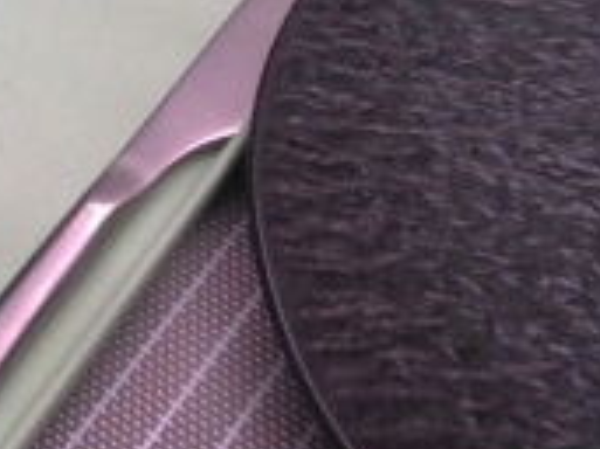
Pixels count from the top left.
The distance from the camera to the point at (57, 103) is 18.8 cm.
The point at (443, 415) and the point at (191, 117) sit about 9.1 cm from each other.
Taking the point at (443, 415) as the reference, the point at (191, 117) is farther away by 4.4 cm.
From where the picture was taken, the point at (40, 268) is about 16.3 cm away.
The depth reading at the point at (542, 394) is 14.7 cm.
